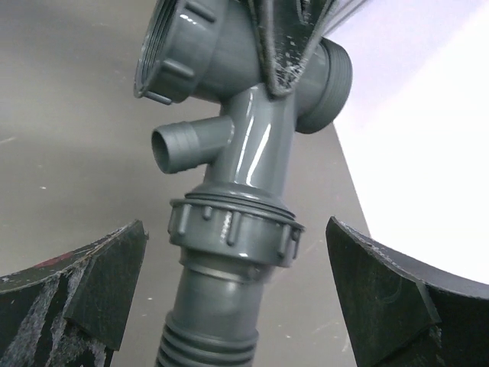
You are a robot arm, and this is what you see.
whats the distance to the ridged collar nut near (234, 230) from the gripper fingers
Answer in a sentence.
Answer:
The gap between the jaw tips and the ridged collar nut near (234, 230) is about 1.1 inches.
whats the distance to the fitting near (256, 130) from the gripper fingers
Answer in a sentence.
Answer:
The gap between the jaw tips and the fitting near (256, 130) is about 1.9 inches.
whats the distance to the ribbed hose near (205, 343) from the gripper fingers
Answer in a sentence.
Answer:
The gap between the jaw tips and the ribbed hose near (205, 343) is about 2.1 inches.
